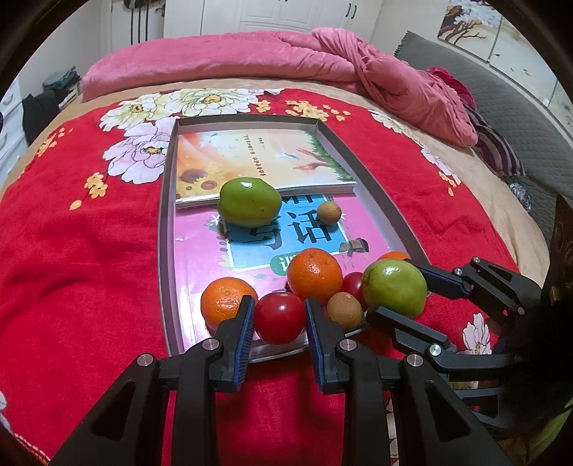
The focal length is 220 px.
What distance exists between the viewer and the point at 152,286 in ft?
0.496

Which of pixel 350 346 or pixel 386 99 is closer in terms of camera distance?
pixel 350 346

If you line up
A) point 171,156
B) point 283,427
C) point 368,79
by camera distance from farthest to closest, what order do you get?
point 368,79, point 171,156, point 283,427

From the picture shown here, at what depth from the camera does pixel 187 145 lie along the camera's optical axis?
24.2 cm

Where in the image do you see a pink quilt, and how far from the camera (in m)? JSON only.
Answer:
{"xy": [250, 57], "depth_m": 0.463}

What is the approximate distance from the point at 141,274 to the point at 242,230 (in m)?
0.097

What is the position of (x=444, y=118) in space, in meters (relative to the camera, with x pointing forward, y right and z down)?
(0.500, 0.544, -0.426)

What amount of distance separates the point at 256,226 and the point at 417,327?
0.473ft

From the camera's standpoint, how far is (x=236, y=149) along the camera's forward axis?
0.253 metres

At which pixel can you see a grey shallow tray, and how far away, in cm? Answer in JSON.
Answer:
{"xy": [165, 201], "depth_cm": 17.0}

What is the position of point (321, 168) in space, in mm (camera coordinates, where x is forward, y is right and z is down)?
(258, 48, -95)

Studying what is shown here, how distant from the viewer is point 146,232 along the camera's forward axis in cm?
17.2

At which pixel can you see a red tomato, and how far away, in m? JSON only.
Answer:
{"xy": [280, 317], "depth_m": 0.108}

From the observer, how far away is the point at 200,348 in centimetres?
7.4

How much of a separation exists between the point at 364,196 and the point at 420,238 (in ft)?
0.294

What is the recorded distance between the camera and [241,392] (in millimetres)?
124

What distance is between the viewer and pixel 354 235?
0.715 ft

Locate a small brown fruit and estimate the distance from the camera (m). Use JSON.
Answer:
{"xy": [344, 309], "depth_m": 0.133}

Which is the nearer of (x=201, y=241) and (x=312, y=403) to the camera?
(x=312, y=403)

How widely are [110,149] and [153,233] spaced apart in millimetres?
181

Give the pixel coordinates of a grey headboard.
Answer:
(508, 108)

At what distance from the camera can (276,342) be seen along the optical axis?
111mm
